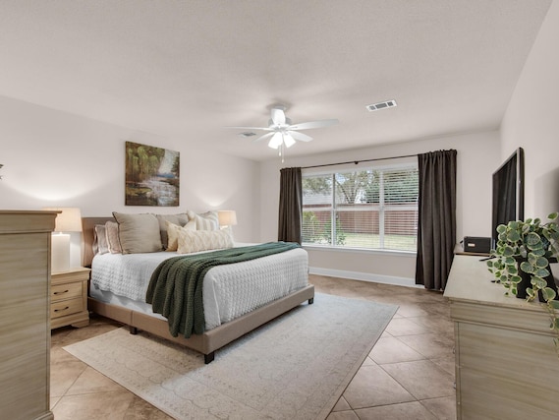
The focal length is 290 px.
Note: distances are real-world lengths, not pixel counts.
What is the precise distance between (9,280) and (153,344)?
1573 millimetres

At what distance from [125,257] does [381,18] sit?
3057mm

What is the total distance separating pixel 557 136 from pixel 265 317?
2.57 metres

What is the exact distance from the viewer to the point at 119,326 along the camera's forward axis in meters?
3.09

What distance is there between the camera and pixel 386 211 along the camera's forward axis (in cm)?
521

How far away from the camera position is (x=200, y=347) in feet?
7.58

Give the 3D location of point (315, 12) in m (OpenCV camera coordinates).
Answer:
(0.22, -1.19, 1.77)

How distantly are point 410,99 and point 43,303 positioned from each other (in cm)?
348

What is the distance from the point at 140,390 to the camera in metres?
1.96

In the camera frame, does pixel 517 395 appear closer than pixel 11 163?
Yes

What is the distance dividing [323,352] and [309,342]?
0.69 ft

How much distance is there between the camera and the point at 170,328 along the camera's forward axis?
2390 millimetres

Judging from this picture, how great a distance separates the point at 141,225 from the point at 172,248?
1.46 feet

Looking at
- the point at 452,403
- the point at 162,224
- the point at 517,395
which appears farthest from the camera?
the point at 162,224

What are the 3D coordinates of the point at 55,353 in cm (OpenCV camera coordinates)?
(-194, 124, 245)

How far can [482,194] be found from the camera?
4395 mm

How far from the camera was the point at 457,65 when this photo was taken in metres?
2.43

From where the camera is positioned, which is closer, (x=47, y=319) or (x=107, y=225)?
(x=47, y=319)

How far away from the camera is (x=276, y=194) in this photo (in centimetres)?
637

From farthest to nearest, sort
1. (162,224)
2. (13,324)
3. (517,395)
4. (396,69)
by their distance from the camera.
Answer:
(162,224) → (396,69) → (13,324) → (517,395)

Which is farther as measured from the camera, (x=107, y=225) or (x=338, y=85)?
(x=107, y=225)

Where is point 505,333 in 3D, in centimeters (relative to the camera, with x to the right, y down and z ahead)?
(84, 46, 113)

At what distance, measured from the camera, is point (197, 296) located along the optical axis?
91.6 inches
